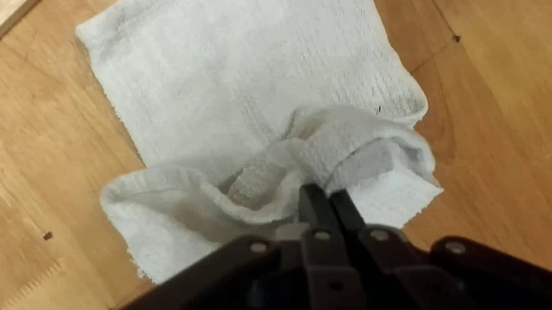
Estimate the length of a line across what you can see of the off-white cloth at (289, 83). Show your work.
Real size ≈ 19.4 cm
Endpoints: (123, 122), (399, 59)
Apparent size = √((399 - 123)² + (122 - 59)²) = 283 px
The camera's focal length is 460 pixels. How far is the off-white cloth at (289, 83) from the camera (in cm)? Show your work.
Distance = focal length · real size / apparent size = 460 · 19.4 / 283 = 31.5 cm
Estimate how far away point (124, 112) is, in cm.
29.2
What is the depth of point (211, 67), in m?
0.30
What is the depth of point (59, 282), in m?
0.30
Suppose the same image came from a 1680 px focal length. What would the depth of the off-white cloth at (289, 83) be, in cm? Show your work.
Distance = focal length · real size / apparent size = 1680 · 19.4 / 283 = 115.2 cm
